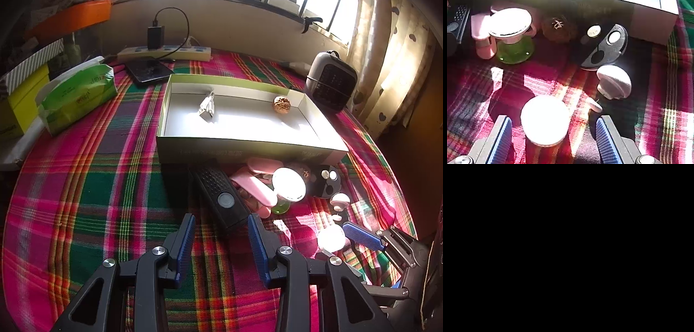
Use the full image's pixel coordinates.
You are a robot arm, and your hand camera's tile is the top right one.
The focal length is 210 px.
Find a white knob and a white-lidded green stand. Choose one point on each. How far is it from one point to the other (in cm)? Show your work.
White knob: at (614, 82), depth: about 12.3 cm
White-lidded green stand: at (511, 36), depth: about 14.0 cm
Difference across the image: about 7.2 cm
Depth difference = 14.0 - 12.3 = 1.7 cm
Distance = sqrt(difference across the image^2 + depth difference^2) = sqrt(7.2^2 + 1.7^2) = 7.4 cm
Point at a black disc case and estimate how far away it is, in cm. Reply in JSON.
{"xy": [602, 47], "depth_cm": 14.5}
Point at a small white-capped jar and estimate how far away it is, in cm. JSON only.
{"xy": [545, 121], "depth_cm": 11.6}
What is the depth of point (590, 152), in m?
0.12
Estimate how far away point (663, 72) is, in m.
0.15
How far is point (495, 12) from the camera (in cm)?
17.2
